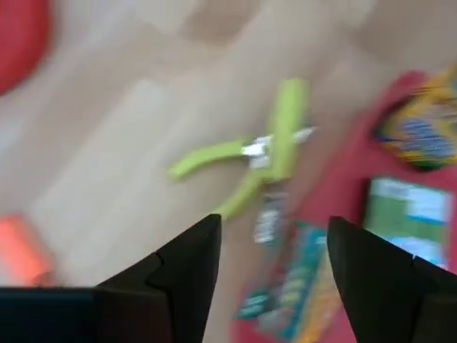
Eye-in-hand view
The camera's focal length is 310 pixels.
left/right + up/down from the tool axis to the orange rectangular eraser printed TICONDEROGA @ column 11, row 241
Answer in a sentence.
The move is 19.0 centimetres to the left and 7.4 centimetres down.
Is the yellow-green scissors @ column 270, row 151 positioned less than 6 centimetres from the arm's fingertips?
No.
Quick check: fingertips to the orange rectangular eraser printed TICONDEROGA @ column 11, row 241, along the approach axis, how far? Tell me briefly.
About 10.7 centimetres.
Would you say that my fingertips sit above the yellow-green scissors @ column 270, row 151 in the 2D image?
No.
